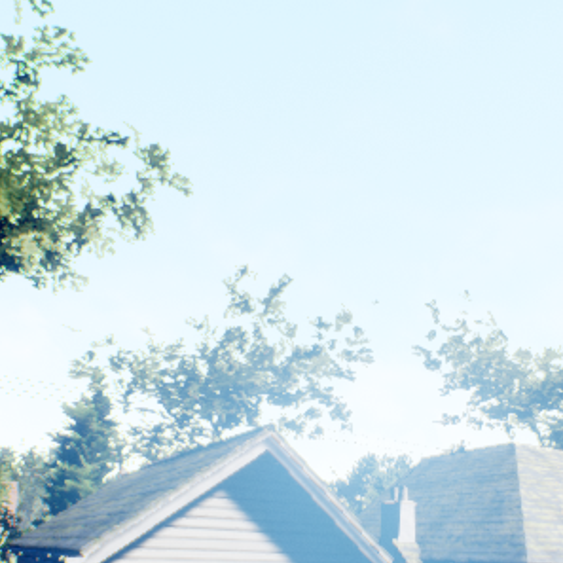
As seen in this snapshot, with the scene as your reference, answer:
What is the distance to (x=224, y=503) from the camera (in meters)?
10.7

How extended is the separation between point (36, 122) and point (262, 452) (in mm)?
17744

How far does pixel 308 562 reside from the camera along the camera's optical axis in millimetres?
10947

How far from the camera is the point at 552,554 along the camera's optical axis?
13.7m

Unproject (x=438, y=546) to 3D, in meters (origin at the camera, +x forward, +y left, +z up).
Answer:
(16.43, -4.62, -7.92)

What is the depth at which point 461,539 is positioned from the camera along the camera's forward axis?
16060 millimetres

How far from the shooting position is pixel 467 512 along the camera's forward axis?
1756cm

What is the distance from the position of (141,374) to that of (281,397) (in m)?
7.75

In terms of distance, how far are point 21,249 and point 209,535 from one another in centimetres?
1484

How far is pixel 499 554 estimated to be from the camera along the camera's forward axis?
14.0 m

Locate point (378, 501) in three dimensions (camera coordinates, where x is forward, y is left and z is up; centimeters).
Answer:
(2351, -394, -913)

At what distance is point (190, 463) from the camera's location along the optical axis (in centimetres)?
1237

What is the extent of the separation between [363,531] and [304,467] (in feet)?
5.79

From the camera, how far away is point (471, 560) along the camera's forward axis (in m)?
14.6

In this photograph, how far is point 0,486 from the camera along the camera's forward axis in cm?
2823

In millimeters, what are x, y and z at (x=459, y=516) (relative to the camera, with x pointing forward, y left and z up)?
(17627, -5613, -7508)

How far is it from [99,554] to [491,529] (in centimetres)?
1111

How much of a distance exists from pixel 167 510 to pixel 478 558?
913 cm
